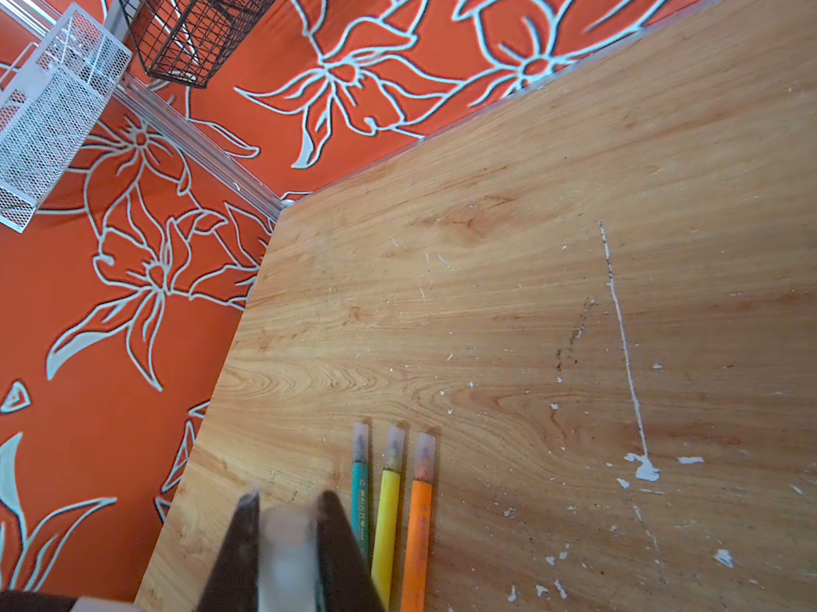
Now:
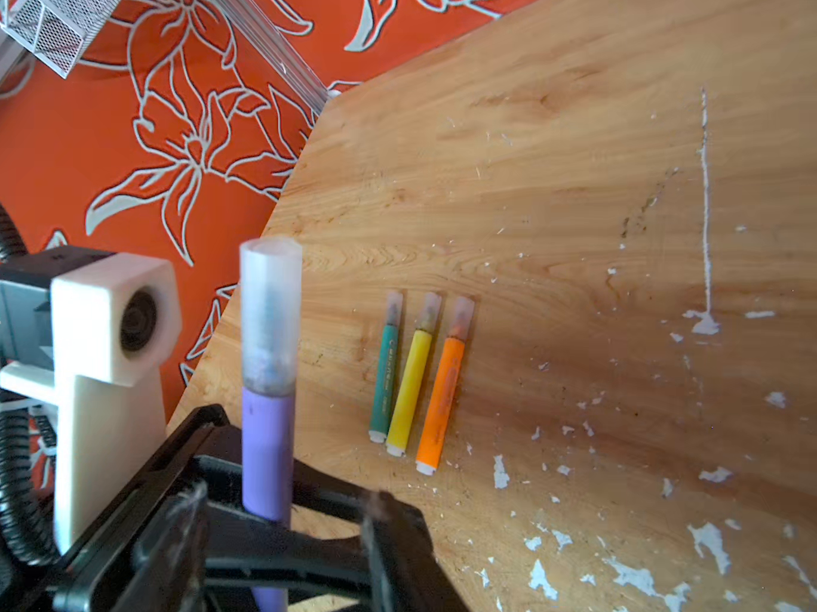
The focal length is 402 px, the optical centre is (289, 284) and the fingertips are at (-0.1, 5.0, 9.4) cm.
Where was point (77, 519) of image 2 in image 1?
out of view
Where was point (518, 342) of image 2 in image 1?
[481, 482]
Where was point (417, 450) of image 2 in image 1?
out of view
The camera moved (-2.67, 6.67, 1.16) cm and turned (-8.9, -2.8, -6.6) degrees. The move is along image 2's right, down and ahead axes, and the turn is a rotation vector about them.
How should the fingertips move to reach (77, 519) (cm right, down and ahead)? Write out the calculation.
Same point in image 1: out of view, so can't triangulate
Depth ≈ 12.7 cm
Right of the camera ≈ -6.7 cm
Down from the camera ≈ 7.0 cm
Offset = (right, down, depth) − fingertips = (-6.7, 7.0, 12.7) − (-0.1, 5.0, 9.4) = (-6.6, 2.0, 3.3) cm
Between the fingers? no
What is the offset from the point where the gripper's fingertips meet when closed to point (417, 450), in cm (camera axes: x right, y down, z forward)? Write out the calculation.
Same point in image 1: out of view, so can't triangulate
Depth ≈ 29.9 cm
Right of the camera ≈ 9.6 cm
Down from the camera ≈ 11.6 cm
Offset = (right, down, depth) − fingertips = (9.6, 11.6, 29.9) − (-0.1, 5.0, 9.4) = (9.7, 6.6, 20.5) cm
Between the fingers? no
